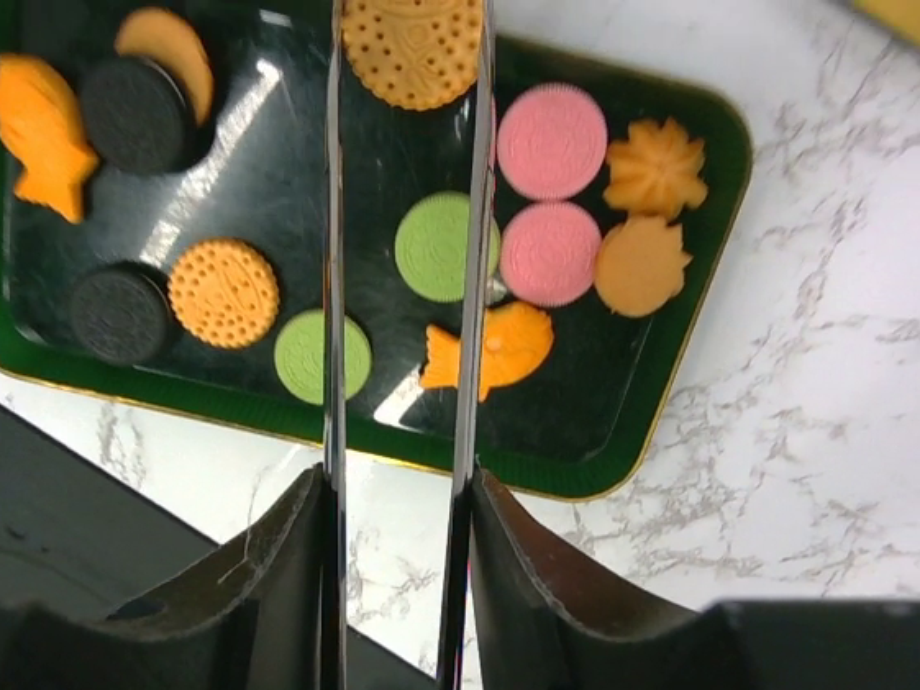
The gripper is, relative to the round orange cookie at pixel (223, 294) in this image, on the right.
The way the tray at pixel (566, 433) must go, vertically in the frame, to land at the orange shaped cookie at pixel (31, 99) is up.
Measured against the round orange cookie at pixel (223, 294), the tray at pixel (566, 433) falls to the right in the image.
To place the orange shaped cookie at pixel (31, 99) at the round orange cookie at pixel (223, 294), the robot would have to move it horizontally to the right in the image.
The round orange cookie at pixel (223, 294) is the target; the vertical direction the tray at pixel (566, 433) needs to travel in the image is up.
